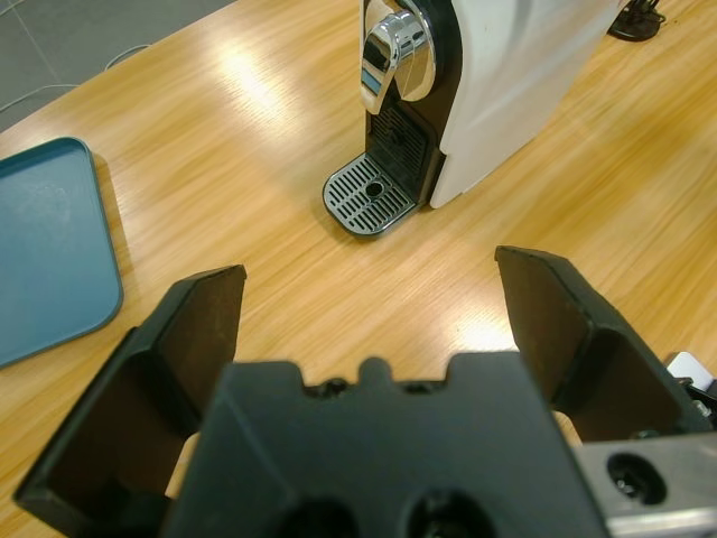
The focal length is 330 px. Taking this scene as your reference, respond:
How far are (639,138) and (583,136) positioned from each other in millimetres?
74

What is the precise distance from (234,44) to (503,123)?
375 millimetres

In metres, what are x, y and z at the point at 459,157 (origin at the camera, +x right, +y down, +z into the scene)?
(0.081, -0.115, 0.288)

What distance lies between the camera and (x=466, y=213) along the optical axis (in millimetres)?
374

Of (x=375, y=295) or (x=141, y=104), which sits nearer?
(x=375, y=295)

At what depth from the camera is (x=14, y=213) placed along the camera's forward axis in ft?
1.174

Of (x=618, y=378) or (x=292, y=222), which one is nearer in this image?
(x=618, y=378)

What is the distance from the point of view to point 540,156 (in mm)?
398

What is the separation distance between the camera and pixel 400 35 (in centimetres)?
19.6

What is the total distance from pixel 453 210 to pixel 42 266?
0.443m

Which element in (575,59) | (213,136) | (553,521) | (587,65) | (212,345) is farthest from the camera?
(587,65)

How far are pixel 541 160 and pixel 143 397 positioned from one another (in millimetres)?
450

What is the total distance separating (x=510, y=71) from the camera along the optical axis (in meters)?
0.225

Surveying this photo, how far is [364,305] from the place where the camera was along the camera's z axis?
0.341 metres

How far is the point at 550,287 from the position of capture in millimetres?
91

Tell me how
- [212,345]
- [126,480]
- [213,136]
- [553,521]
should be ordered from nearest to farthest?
[553,521] → [126,480] → [212,345] → [213,136]

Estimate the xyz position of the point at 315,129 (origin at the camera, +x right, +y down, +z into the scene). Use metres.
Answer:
(-0.061, -0.194, 0.401)

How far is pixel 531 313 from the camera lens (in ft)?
0.329

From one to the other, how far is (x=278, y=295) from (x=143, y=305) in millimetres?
134

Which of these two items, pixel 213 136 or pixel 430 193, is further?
pixel 213 136

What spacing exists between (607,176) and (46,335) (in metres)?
0.632

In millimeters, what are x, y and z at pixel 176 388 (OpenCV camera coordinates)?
(-46, 24, 81)

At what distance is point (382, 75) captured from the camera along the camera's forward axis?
21.4 centimetres
